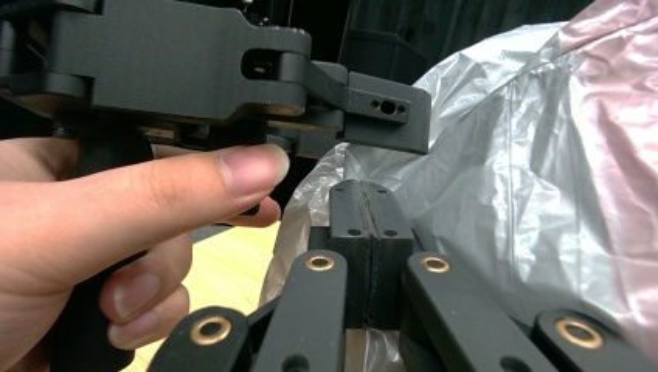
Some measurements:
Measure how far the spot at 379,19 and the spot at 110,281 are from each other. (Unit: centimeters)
234.7 centimeters.
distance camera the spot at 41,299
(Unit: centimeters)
7.8 centimeters.
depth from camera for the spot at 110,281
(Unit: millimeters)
108 millimeters.
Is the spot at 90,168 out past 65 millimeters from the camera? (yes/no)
Yes.
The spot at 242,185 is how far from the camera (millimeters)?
92 millimeters.
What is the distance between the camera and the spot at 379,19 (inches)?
84.5 inches.
